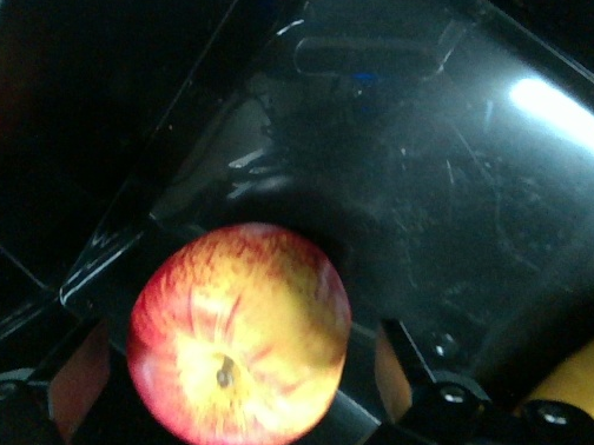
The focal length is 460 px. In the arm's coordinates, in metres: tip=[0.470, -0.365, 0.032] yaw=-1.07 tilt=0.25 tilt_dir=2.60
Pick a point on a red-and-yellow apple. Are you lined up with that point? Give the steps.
Red-and-yellow apple: at (239, 326)
Spot straight below the gripper: (242, 350)
Error right in the image ≈ 0.008 m
Error up in the image ≈ 0.027 m
Image right, in the arm's axes = (cos(yaw), sin(yaw)) = (cos(-1.07), sin(-1.07)) = (0.480, -0.877)
Image up, in the arm's axes = (-sin(yaw), cos(yaw)) = (0.877, 0.480)
Move = error right × image right + error up × image up = 0.008 × (0.480, -0.877) + 0.027 × (0.877, 0.480) = (0.028, 0.006) m
Goal = tip + move = (0.470, -0.365) + (0.028, 0.006) = (0.498, -0.359) m
Length of the move = √(0.028² + 0.006²) = 0.029 m
Lined up (within 0.02 m)? 0.029 ≥ 0.02, so no
